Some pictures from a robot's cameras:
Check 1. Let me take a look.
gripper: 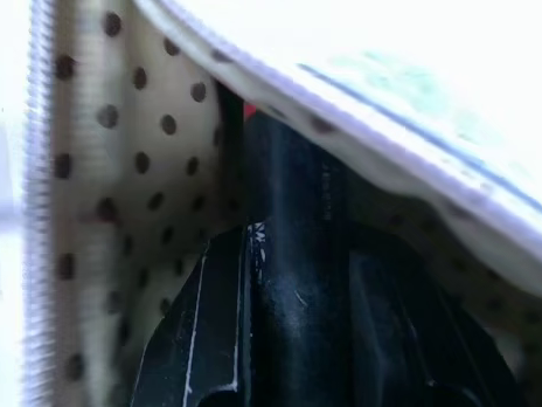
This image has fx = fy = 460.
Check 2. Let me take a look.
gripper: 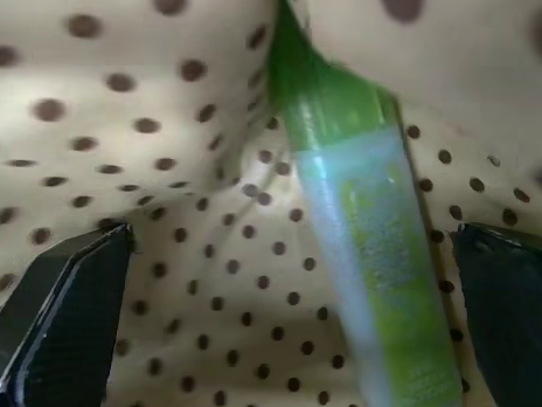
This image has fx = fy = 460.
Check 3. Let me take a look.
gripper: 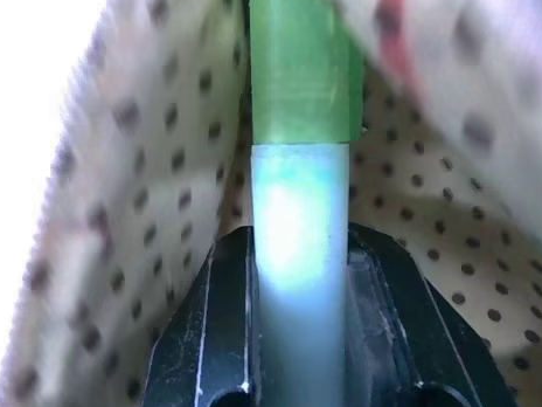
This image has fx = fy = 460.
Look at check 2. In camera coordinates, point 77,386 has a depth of 0.070 metres.
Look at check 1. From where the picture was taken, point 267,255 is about 0.076 metres away.
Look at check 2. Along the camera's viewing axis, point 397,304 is 0.108 metres out.
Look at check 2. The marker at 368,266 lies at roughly 0.105 metres from the camera.
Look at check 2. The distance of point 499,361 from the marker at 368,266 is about 0.031 metres.
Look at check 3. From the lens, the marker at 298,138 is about 0.074 metres away.
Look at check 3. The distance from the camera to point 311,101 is 0.073 metres.
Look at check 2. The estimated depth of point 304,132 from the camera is 0.106 metres.
